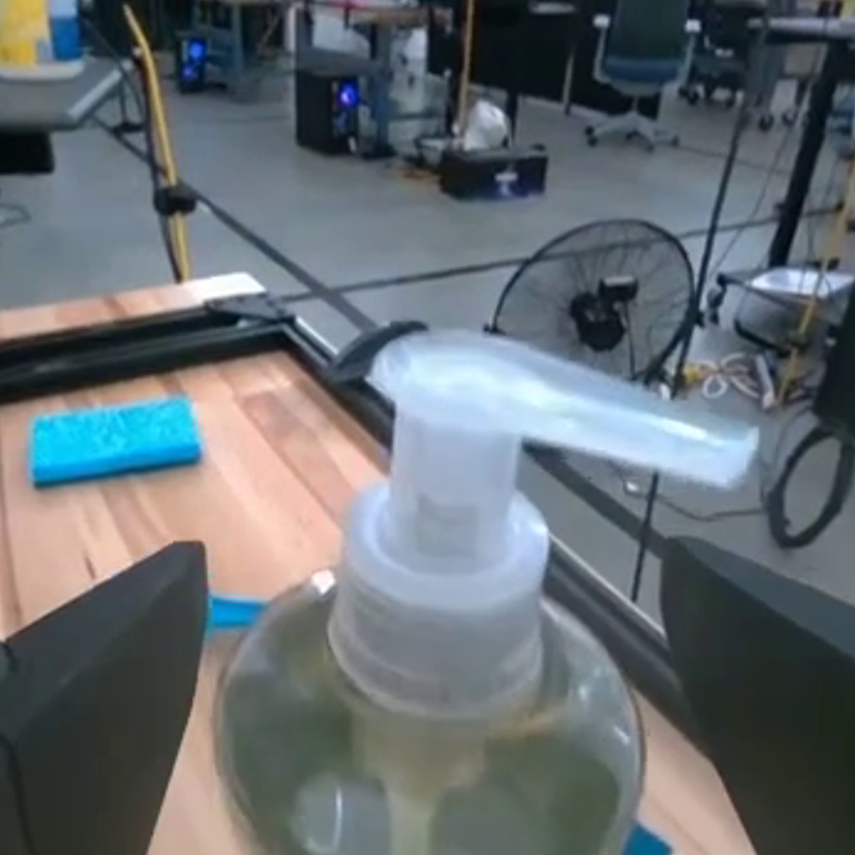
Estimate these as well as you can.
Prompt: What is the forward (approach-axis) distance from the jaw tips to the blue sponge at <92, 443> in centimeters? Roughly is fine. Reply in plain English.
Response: About 38 centimeters along the axis.

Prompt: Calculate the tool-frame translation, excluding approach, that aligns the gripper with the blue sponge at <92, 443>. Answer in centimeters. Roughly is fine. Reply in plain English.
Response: It's 18 centimeters to the left and 13 centimeters down in the gripper's frame.

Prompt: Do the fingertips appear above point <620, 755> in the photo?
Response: Yes.

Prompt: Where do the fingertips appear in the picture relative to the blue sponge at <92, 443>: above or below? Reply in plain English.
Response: In the picture, the fingertips are below the blue sponge at <92, 443>.

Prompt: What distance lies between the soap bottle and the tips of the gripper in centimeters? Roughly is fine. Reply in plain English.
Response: Looks like 2 centimeters.

